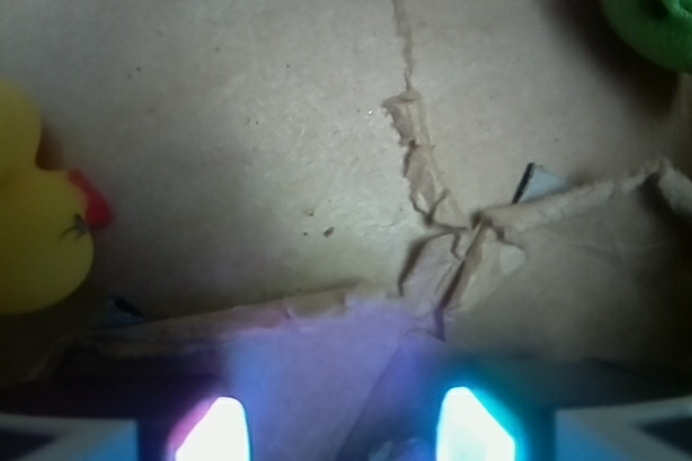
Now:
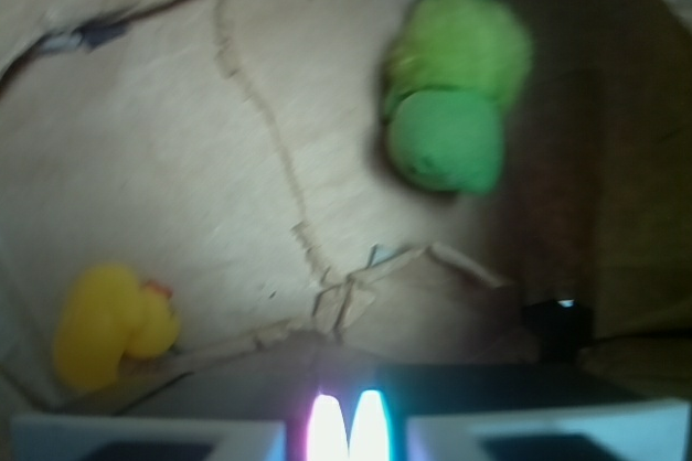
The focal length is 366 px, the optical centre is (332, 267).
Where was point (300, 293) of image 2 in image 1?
[383, 235]
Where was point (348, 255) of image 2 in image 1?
[481, 173]
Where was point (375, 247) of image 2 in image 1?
[531, 167]
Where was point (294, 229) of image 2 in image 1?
[388, 105]
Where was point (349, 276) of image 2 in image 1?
[478, 214]
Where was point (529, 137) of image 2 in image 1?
out of view
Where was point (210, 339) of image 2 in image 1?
[201, 299]
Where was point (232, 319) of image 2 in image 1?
[247, 267]
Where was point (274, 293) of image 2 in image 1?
[333, 228]
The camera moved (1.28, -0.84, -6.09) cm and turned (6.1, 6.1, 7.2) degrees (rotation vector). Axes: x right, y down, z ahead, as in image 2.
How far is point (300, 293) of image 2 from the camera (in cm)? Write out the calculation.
In image 1: (383, 235)
Lens distortion: small
Without the rotation = (383, 235) rotated by (-6.1, -6.1, -7.2) degrees = (342, 270)
Disparity in x = 342 − 300 = 42 px
Pixels from centre = 342 − 332 = 10 px
Depth = (focal length × move right − pixels from centre × move ahead) ÷ disparity = (366 × 1.28 − 10 × (-6.09)) ÷ 42 = (468.48 − (-60.9)) ÷ 42 = 529.38 ÷ 42 = 12.6 cm
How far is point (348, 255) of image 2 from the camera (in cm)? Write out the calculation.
In image 1: (481, 173)
Lens distortion: small
Without the rotation = (481, 173) rotated by (-6.1, -6.1, -7.2) degrees = (425, 202)
Disparity in x = 425 − 348 = 77 px
Pixels from centre = 425 − 332 = 93 px
Depth = (focal length × move right − pixels from centre × move ahead) ÷ disparity = (366 × 1.28 − 93 × (-6.09)) ÷ 77 = (468.48 − (-566.37)) ÷ 77 = 1034.85 ÷ 77 = 13.4 cm
